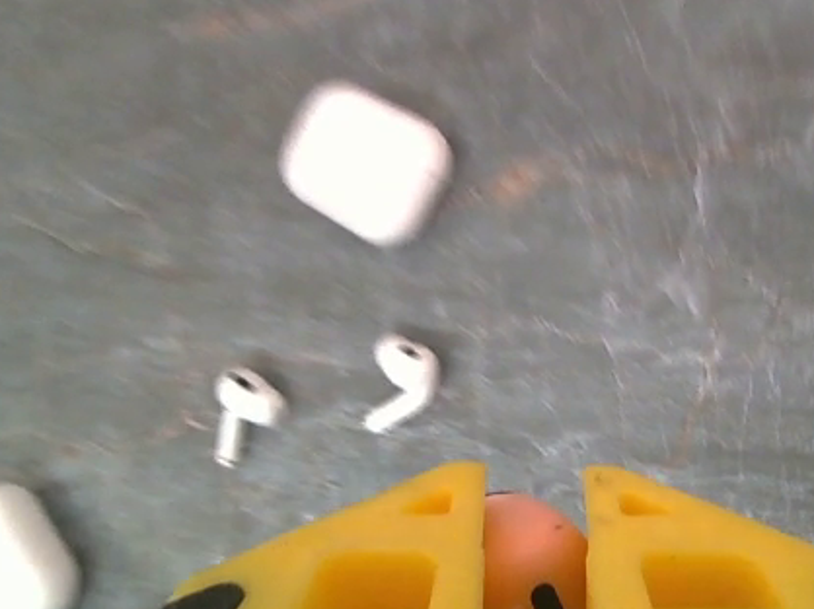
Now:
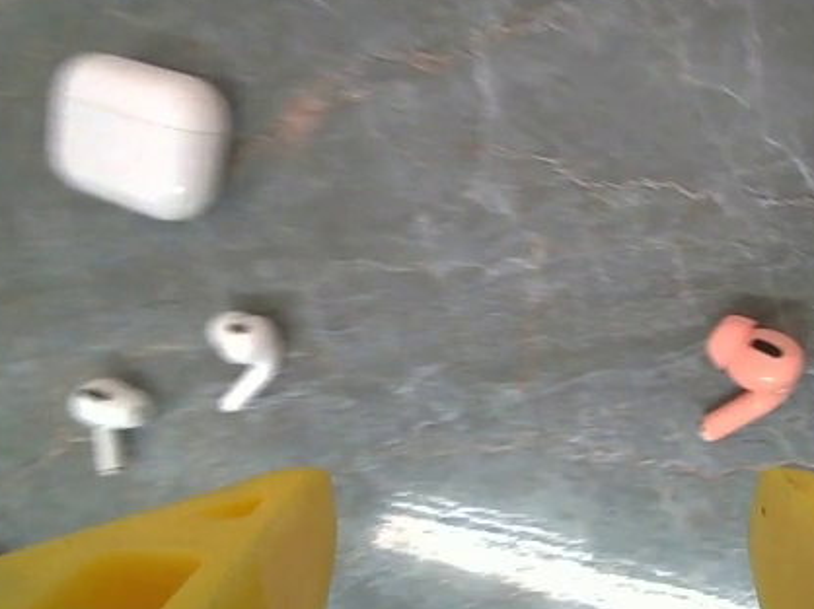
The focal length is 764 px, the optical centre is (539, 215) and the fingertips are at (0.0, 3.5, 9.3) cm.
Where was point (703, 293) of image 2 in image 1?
out of view
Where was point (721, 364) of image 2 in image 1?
out of view
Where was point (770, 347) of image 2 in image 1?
out of view
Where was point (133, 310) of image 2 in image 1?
[294, 315]
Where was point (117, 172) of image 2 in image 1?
[339, 188]
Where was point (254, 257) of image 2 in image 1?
[432, 295]
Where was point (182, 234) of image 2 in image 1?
[368, 259]
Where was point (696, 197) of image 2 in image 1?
out of view
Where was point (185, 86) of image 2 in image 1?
[428, 132]
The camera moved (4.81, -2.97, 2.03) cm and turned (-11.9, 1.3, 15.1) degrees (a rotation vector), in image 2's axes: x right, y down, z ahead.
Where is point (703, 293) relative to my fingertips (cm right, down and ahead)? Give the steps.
In image 1: out of view, so can't triangulate
Estimated depth ≈ 18.5 cm
Right of the camera = (x - centre x) × depth / focal length = (703 - 539) × 18.5 / 764 = 4.0 cm
Down from the camera = (y - centre y) × depth / focal length = (293 - 215) × 18.5 / 764 = 1.9 cm
Offset = (right, down, depth) - fingertips = (4.0, 1.9, 18.5) - (0.0, 3.5, 9.3) = (4.0, -1.6, 9.2) cm
If I closed now, would that point be between the fingertips? no
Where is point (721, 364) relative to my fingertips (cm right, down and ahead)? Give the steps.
In image 1: out of view, so can't triangulate
Estimated depth ≈ 17.6 cm
Right of the camera = (x - centre x) × depth / focal length = (721 - 539) × 17.6 / 764 = 4.2 cm
Down from the camera = (y - centre y) × depth / focal length = (364 - 215) × 17.6 / 764 = 3.4 cm
Offset = (right, down, depth) - fingertips = (4.2, 3.4, 17.6) - (0.0, 3.5, 9.3) = (4.2, -0.1, 8.3) cm
If I closed now, would that point be between the fingertips? no
